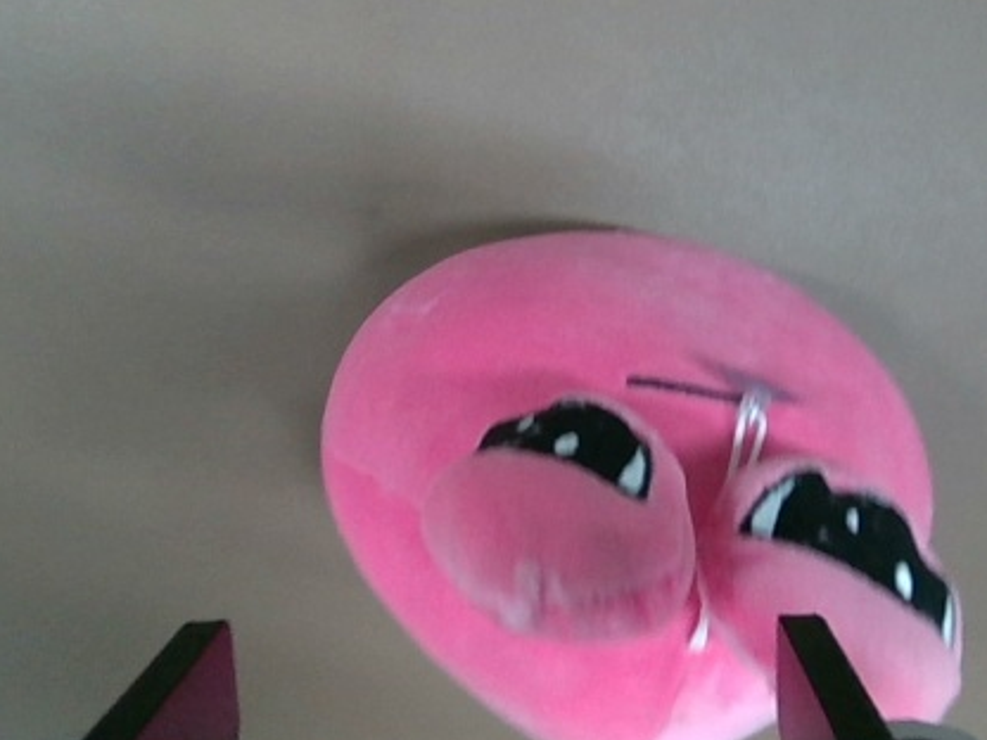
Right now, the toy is 4 centimetres from the gripper tips.
